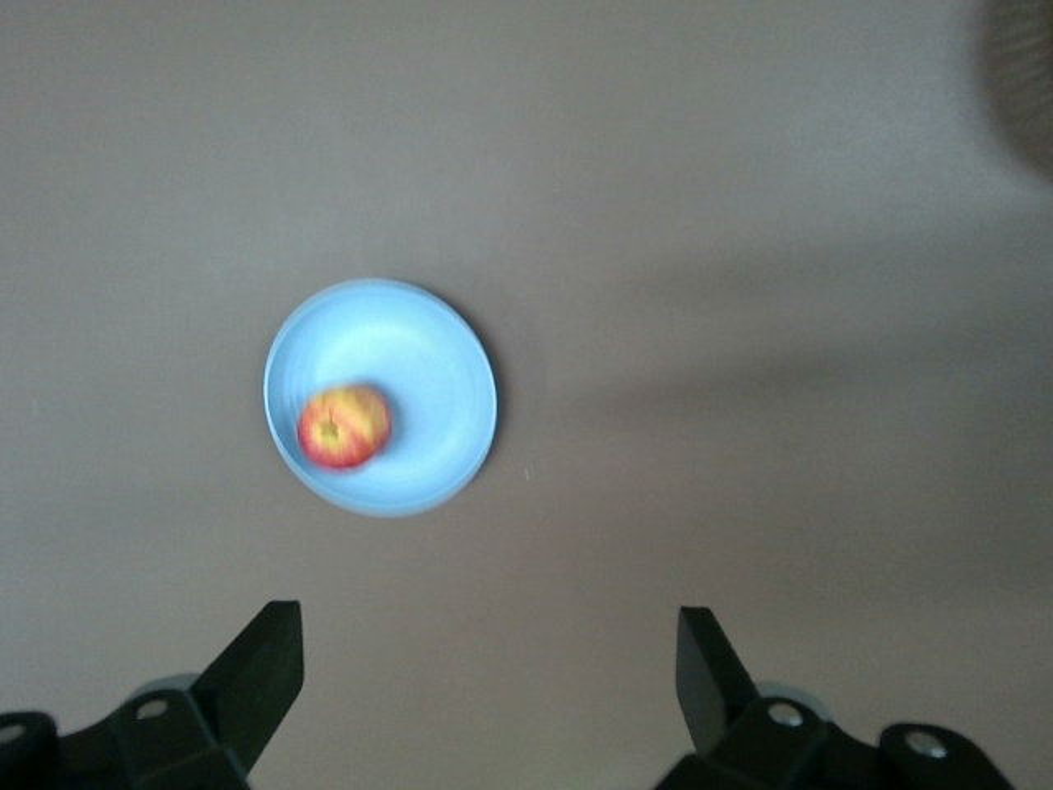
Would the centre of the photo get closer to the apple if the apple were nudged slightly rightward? yes
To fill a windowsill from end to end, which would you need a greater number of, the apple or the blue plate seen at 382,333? the apple
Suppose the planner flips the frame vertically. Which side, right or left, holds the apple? left
